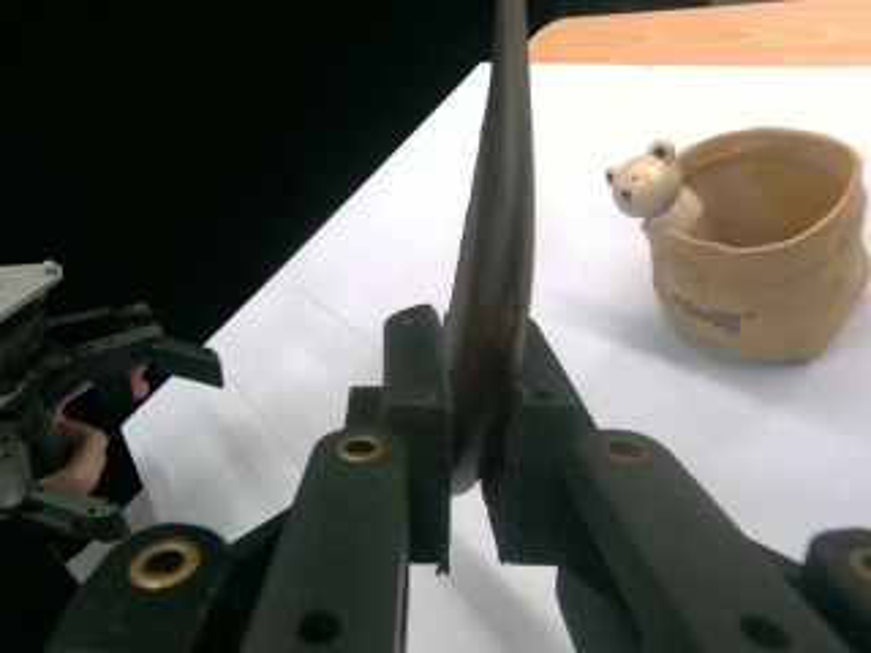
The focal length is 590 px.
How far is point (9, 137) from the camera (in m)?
0.93
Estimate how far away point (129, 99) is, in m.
0.99
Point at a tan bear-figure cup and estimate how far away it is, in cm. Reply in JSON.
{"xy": [760, 276], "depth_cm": 22.2}
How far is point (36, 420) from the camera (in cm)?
29.4
